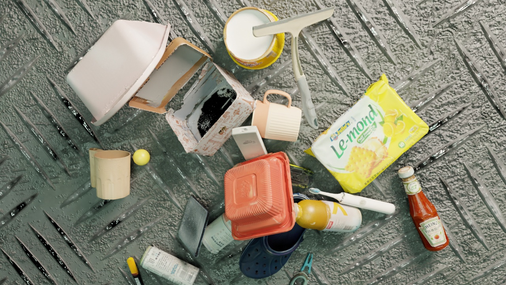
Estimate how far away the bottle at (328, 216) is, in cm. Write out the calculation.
Opposite edges: (295, 212), (362, 218)
Real size ≈ 15.3 cm
Apparent size = √((362 - 295)² + (218 - 212)²) = 67 px
Focal length ≈ 360 px
Distance = focal length × real size / apparent size = 360 × 15.3 / 67 = 82.2 cm
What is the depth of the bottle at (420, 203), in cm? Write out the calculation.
Opposite edges: (403, 167), (440, 250)
Real size ≈ 21.1 cm
Apparent size = √((440 - 403)² + (250 - 167)²) = 91 px
Distance = focal length × real size / apparent size = 360 × 21.1 / 91 = 83.5 cm
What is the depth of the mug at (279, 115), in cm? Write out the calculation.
Opposite edges: (276, 89), (276, 140)
Real size ≈ 11.4 cm
Apparent size = 140 - 89 = 51 px
Distance = focal length × real size / apparent size = 360 × 11.4 / 51 = 80.5 cm
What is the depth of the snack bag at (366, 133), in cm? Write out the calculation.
Opposite edges: (328, 170), (405, 102)
Real size ≈ 23.3 cm
Apparent size = √((405 - 328)² + (170 - 102)²) = 103 px
Distance = focal length × real size / apparent size = 360 × 23.3 / 103 = 81.4 cm
